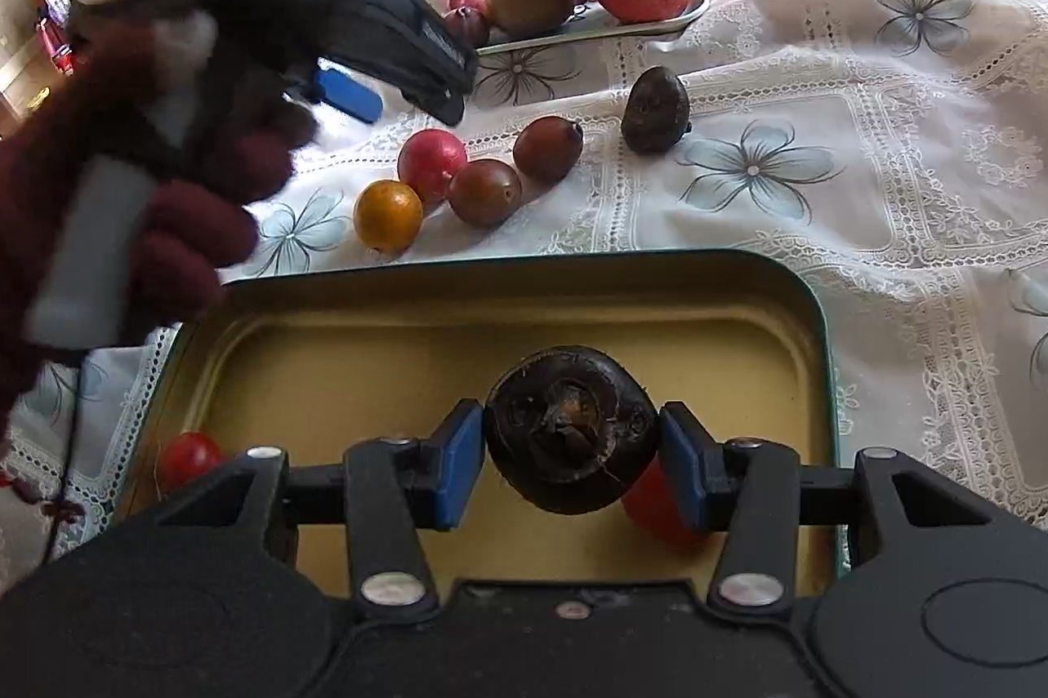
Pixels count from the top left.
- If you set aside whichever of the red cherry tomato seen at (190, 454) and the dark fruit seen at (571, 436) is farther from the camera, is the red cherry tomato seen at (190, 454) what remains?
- no
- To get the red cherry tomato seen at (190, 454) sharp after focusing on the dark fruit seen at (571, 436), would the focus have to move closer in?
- no
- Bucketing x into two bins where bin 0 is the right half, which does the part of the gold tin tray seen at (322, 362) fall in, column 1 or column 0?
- column 1
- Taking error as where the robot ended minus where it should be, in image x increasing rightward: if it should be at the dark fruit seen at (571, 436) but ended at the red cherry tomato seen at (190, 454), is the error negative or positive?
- negative
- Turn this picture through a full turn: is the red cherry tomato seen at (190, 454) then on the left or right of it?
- left
